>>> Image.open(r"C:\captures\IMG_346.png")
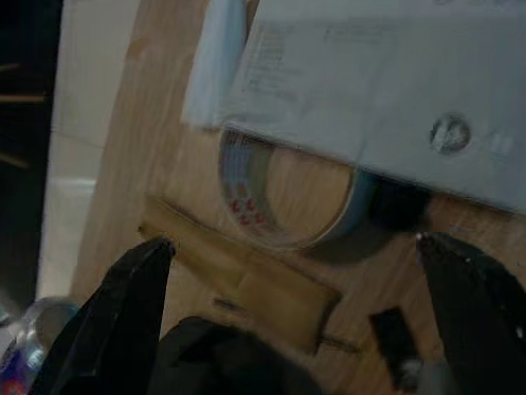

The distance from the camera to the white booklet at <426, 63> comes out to 16.5 cm.
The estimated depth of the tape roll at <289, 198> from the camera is 25.2 cm.
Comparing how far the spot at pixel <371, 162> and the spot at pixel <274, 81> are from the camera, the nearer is the spot at pixel <371, 162>.
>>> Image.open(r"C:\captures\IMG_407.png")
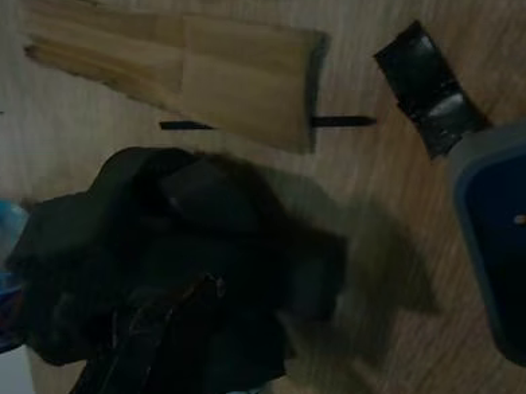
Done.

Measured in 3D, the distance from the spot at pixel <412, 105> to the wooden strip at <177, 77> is 9.8 cm.
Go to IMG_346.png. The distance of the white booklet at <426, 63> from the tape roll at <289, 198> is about 11.2 cm.
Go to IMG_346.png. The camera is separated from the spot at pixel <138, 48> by 34.2 cm.
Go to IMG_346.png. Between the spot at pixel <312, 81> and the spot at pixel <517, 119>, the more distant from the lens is the spot at pixel <312, 81>.
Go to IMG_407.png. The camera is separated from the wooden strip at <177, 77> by 21.6 cm.
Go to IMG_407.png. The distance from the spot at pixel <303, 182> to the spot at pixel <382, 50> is 6.0 cm.
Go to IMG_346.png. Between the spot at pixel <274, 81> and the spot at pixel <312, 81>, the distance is 2.5 cm.
